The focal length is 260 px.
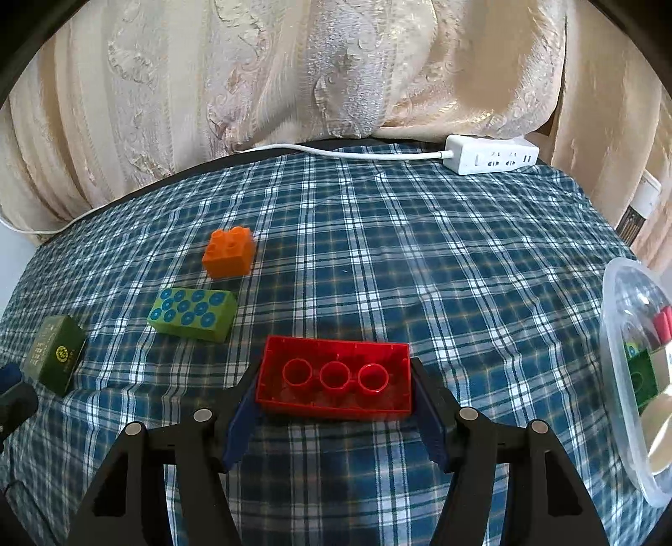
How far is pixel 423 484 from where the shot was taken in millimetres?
88

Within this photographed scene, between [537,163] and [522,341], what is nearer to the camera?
[522,341]

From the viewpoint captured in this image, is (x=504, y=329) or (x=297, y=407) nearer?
(x=297, y=407)

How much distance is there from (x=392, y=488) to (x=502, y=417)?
6.5cm

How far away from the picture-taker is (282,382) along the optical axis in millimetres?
105

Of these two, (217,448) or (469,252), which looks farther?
(469,252)

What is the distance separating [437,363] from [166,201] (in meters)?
0.354

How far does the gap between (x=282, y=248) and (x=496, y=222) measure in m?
0.189

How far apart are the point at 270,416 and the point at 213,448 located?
2.10 inches

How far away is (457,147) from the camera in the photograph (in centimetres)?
23.8

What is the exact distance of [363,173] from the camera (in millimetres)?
262

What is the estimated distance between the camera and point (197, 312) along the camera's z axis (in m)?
0.139

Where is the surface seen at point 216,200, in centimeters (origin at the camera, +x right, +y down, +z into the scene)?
(-13.1, -10.2, 24.5)

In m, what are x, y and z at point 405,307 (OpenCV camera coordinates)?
(0.040, 0.007, 0.149)

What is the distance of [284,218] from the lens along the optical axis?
0.214m

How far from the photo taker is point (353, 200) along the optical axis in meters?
0.226

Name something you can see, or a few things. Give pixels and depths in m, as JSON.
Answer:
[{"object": "red brick", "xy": [335, 380], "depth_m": 0.105}, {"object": "plaid cloth", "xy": [420, 261], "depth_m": 0.173}]

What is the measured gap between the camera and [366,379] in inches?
4.06
